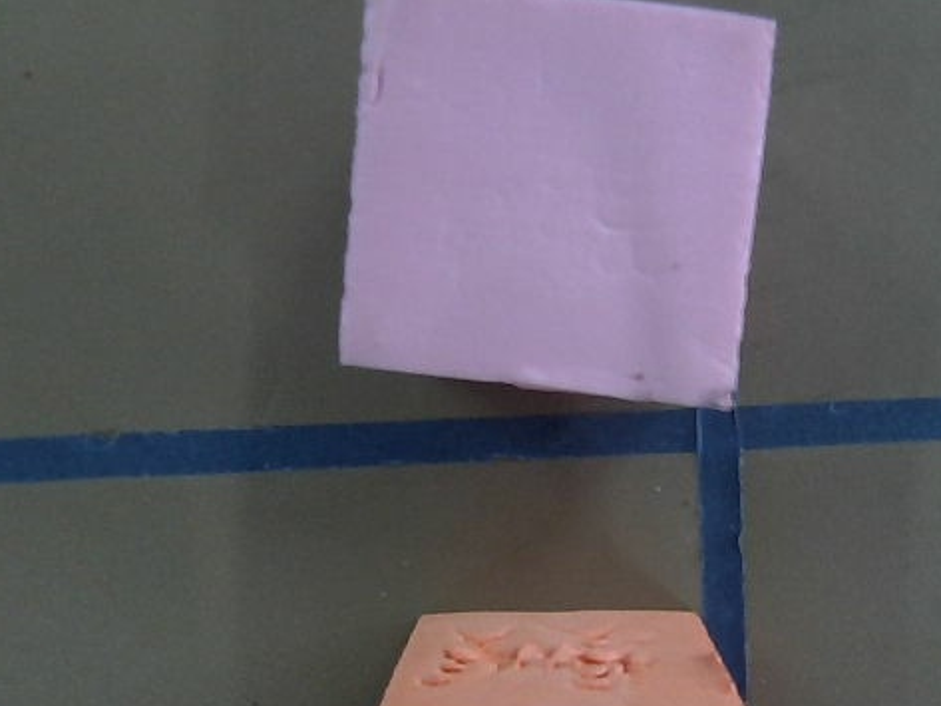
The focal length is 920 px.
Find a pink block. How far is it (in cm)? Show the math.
Pixel: (556, 174)
Edge pixels: (354, 167), (755, 211)
Apparent size = sqrt((755 - 354)**2 + (211 - 167)**2) = 403 px
Physical size ~ 6.2 cm
Depth = focal length * physical size / apparent size = 920 * 6.2 / 403 = 14.2 cm
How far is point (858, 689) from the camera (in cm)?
21.1
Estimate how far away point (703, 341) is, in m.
0.145
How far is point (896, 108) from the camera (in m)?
0.203
